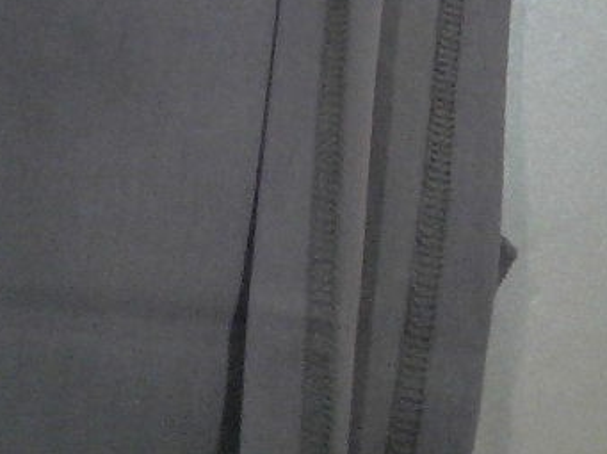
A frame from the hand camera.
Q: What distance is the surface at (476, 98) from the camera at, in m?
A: 0.224
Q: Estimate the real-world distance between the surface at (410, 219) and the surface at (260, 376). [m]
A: 0.056
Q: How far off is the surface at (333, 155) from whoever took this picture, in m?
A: 0.212
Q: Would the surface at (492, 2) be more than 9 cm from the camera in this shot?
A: Yes
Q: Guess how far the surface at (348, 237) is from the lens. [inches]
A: 8.2
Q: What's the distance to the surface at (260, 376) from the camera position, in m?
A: 0.195
